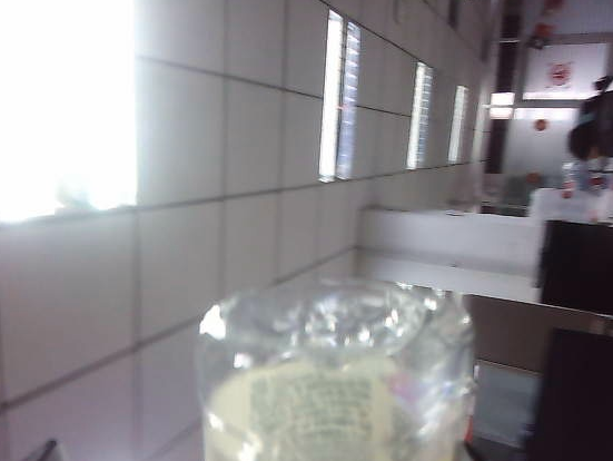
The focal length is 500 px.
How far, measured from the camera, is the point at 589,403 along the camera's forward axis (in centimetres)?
131.0

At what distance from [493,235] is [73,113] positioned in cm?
300.1

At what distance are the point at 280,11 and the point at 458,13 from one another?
3.584 metres

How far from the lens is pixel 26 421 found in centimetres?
163.2

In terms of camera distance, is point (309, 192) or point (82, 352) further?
point (309, 192)

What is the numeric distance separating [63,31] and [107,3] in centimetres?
22.0

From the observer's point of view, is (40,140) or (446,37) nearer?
(40,140)

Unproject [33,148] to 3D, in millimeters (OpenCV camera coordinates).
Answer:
(-850, -255, 1589)

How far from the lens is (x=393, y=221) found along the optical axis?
4.076 m

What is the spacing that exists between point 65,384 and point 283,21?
81.02 inches

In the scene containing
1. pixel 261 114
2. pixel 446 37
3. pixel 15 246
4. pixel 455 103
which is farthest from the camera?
pixel 455 103

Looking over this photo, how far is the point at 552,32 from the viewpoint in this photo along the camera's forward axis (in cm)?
597.8

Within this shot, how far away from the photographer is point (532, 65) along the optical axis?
6115 mm

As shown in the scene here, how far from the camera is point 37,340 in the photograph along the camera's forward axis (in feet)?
5.402

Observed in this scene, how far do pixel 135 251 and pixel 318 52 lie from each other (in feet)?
5.898

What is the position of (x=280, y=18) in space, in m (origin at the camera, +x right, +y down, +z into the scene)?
(-0.136, -1.127, 2.732)

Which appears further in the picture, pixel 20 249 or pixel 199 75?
pixel 199 75

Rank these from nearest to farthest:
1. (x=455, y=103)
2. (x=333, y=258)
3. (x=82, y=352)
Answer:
1. (x=82, y=352)
2. (x=333, y=258)
3. (x=455, y=103)

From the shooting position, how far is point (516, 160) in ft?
20.468

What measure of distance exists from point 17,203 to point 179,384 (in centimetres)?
112.4

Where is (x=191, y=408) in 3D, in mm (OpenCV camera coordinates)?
(-548, 849, 2392)

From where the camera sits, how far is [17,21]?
1.512 m

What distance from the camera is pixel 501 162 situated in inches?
248.29
